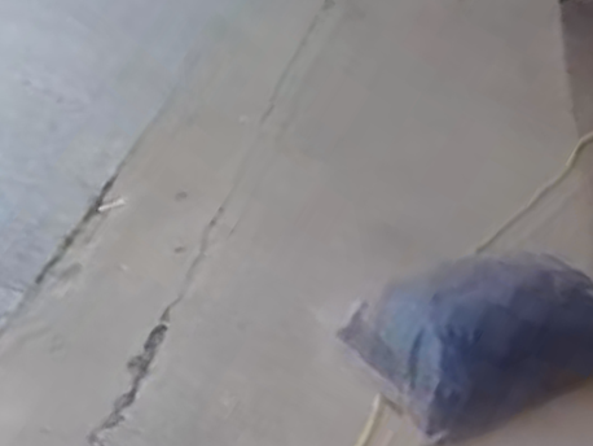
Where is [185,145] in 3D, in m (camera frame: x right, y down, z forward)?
(-0.198, -0.137, 1.644)

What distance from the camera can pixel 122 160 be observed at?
63.71 inches

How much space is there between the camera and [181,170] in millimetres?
1558

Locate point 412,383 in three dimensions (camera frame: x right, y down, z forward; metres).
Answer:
(0.134, 0.187, 1.107)

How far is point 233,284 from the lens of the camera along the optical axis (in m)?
1.272

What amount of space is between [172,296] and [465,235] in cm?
65.5

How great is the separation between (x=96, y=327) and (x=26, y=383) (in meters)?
0.124

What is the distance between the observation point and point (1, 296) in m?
1.324

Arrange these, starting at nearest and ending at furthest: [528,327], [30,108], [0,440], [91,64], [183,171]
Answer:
[0,440] → [528,327] → [183,171] → [30,108] → [91,64]

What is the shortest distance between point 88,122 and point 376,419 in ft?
2.993

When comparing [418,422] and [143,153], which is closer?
[418,422]

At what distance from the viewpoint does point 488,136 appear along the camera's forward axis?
1.731 meters

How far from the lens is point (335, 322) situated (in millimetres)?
1218

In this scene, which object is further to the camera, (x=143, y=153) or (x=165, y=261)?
(x=143, y=153)

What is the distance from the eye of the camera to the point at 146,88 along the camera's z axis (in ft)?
6.637

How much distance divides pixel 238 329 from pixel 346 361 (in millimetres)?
147

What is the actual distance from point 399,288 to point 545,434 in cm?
24.1

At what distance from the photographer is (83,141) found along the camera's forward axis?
168.5 cm

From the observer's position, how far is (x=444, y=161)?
66.39 inches

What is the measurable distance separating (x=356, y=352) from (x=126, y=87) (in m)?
1.066

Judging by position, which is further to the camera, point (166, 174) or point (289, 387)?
point (166, 174)

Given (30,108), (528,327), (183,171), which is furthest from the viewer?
(30,108)

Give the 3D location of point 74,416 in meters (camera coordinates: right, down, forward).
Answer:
(-0.262, 0.228, 1.082)
